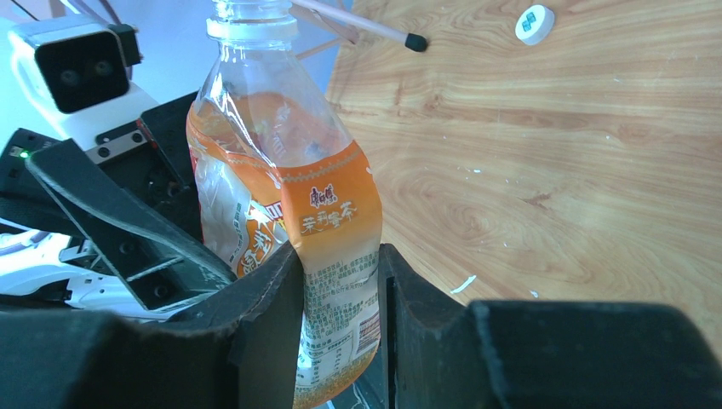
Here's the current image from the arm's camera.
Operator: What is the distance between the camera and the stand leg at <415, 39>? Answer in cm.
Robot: 46.2 cm
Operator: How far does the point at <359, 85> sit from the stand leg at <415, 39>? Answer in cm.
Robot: 18.5 cm
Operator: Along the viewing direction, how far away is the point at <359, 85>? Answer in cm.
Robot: 63.3 cm
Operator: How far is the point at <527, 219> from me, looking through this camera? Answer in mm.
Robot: 284 mm
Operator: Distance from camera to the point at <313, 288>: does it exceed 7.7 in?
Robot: no
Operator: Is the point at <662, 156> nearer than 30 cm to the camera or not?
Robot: yes
